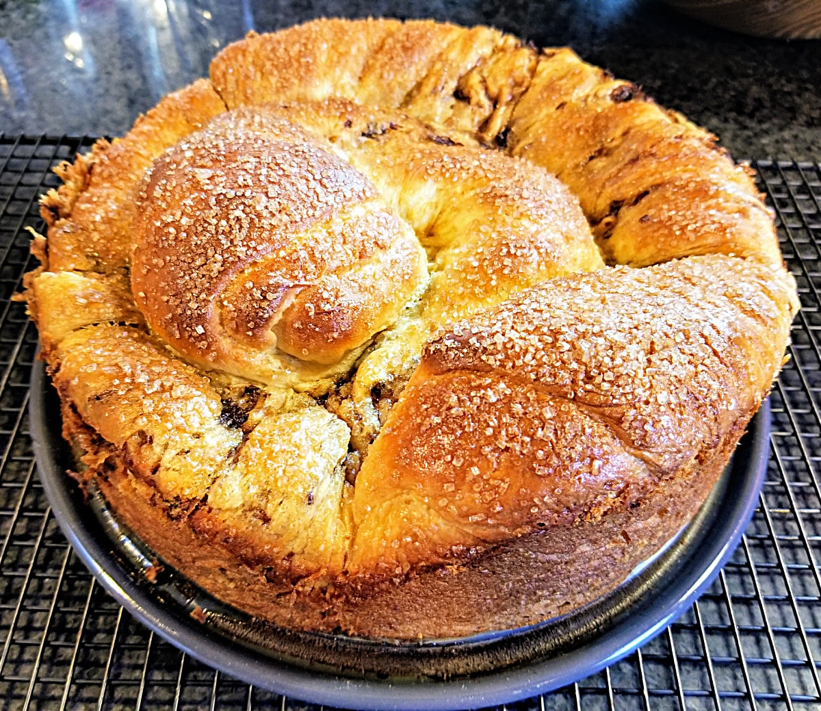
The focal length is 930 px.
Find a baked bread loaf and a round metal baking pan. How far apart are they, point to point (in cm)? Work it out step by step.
Baked bread loaf: pixel (410, 324), depth ≈ 31.0 cm
Round metal baking pan: pixel (409, 690), depth ≈ 28.5 cm
Offset across the image ≈ 11.3 cm
Depth offset = 31.0 - 28.5 = 2.5 cm
Straight-line distance = √(offset across the image² + depth offset²) = √(11.3² + 2.5²) = 11.6 cm
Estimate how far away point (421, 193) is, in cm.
33.4
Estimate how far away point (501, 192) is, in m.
0.32
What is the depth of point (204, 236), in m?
0.29
